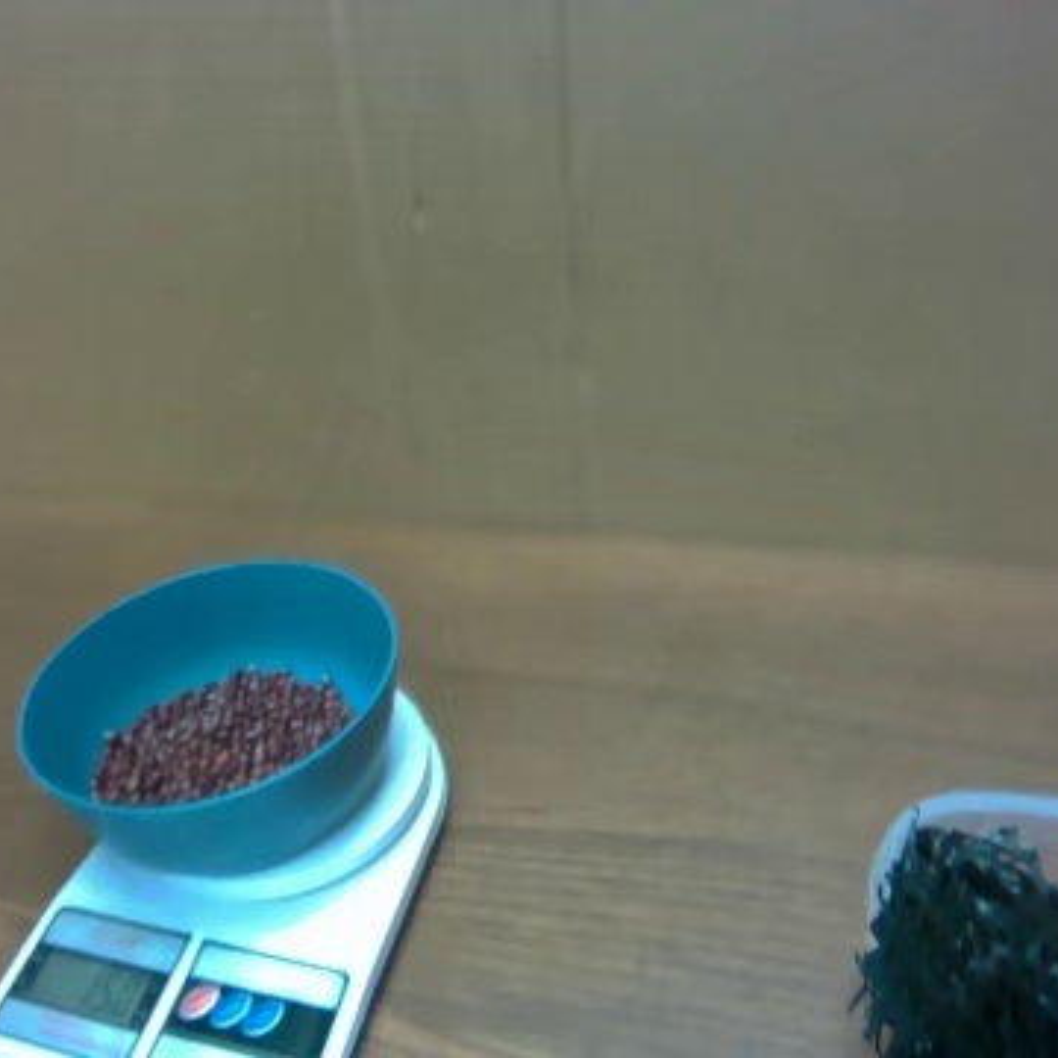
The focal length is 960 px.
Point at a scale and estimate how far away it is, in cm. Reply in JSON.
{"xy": [174, 965], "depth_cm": 38.6}
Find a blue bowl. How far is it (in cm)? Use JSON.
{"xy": [271, 615], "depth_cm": 50.2}
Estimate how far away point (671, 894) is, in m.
0.408
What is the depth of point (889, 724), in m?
0.476
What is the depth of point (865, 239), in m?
0.519
